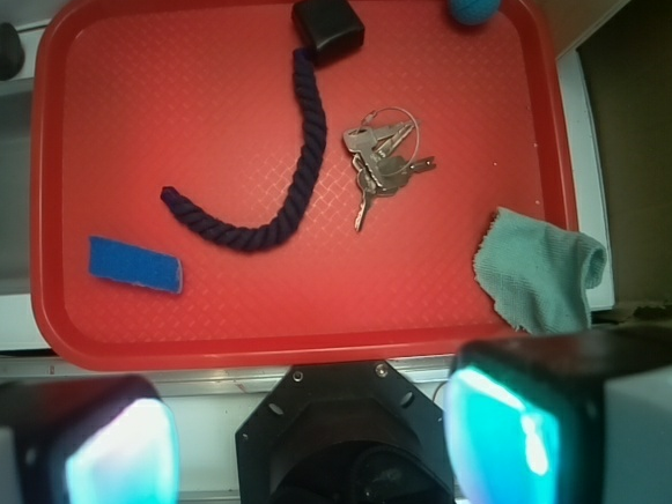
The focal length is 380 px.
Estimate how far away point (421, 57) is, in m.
0.308
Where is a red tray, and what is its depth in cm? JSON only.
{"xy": [171, 119], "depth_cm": 30.2}
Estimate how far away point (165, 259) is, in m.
0.281
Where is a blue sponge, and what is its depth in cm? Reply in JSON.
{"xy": [135, 266], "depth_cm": 28.0}
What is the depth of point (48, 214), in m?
0.283
